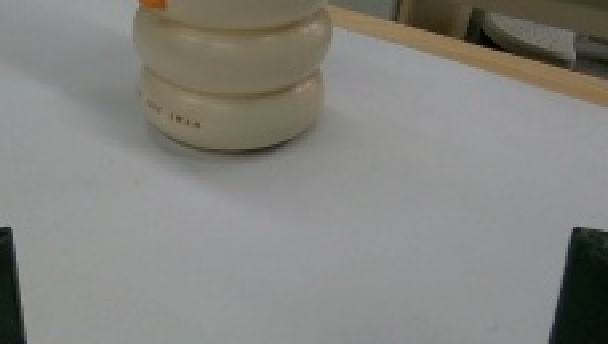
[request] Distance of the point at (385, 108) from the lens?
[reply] The camera is separated from the point at (385, 108) by 36.3 centimeters.
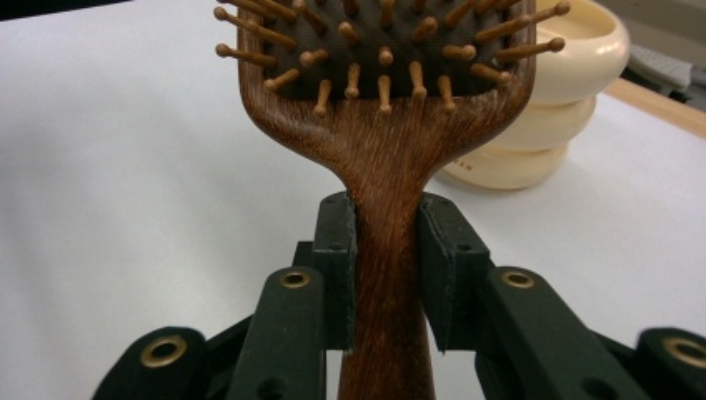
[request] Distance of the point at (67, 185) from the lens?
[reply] The camera is separated from the point at (67, 185) by 22.4 centimeters.
